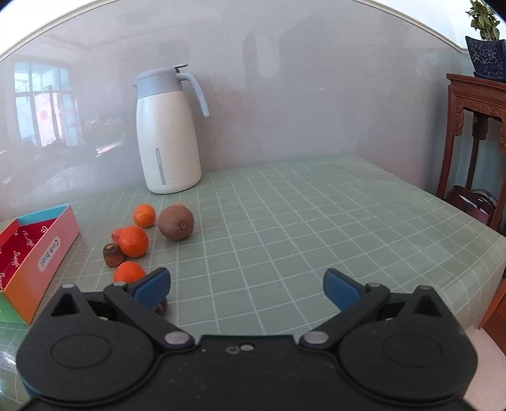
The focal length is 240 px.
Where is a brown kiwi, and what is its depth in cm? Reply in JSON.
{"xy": [175, 223], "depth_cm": 29.1}
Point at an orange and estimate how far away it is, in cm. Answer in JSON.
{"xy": [128, 272], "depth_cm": 21.0}
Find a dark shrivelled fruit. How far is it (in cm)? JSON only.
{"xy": [112, 254], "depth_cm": 26.0}
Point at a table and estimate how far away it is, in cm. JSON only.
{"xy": [300, 215], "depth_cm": 35.0}
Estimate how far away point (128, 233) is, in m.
0.269
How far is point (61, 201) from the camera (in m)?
0.516
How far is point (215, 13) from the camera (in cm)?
41.2
